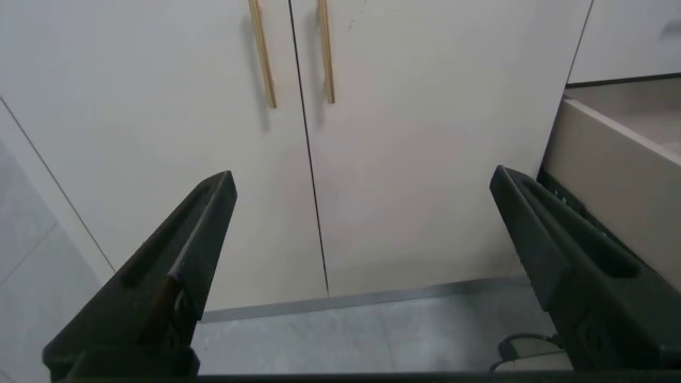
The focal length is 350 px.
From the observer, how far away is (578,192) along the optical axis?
57.4cm

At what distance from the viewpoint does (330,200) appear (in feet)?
2.059

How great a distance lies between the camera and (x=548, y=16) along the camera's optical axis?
481 mm

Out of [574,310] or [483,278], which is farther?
[483,278]

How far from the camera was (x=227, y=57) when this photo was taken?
0.461 metres

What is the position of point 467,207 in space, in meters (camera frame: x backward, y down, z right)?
(-0.674, 0.022, 0.250)

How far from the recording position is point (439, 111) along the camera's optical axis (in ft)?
1.796

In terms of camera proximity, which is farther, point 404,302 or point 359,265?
point 404,302

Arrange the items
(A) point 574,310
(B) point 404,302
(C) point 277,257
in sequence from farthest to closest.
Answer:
1. (B) point 404,302
2. (C) point 277,257
3. (A) point 574,310

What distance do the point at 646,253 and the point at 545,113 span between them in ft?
0.825

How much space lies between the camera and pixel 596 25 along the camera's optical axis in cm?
49.7

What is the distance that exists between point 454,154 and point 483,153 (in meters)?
0.053

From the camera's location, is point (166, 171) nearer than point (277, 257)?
Yes

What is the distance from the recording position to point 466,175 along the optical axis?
62.7 centimetres

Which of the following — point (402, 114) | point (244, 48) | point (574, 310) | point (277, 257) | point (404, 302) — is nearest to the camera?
point (574, 310)

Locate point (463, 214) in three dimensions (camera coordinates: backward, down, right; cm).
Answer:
(-68.3, 3.5, 24.5)

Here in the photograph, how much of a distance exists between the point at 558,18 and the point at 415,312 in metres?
0.680

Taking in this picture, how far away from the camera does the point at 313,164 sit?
0.577m

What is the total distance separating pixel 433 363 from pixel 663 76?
2.271 ft

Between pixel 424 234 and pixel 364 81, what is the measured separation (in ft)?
1.126

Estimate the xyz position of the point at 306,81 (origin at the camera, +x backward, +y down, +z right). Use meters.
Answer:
(-0.496, -0.164, -0.045)

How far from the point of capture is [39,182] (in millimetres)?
527

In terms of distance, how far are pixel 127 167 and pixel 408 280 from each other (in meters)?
0.595
